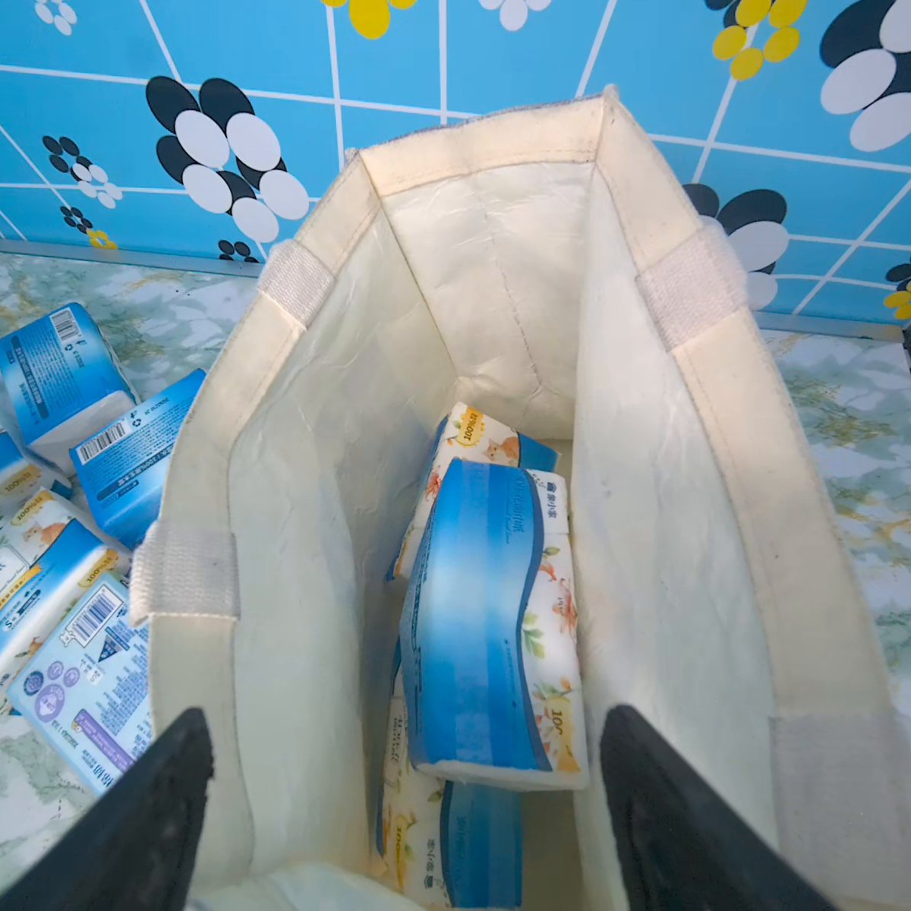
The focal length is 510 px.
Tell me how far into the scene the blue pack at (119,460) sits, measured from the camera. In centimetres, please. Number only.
43
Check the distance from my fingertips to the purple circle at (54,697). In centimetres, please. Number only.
36
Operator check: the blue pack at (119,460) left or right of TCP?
left
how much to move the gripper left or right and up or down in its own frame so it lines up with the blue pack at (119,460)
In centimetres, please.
left 24, down 11
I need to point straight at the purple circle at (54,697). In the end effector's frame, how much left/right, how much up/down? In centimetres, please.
left 24, down 21
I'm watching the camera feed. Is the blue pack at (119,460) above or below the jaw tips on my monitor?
above
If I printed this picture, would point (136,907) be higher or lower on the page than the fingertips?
lower
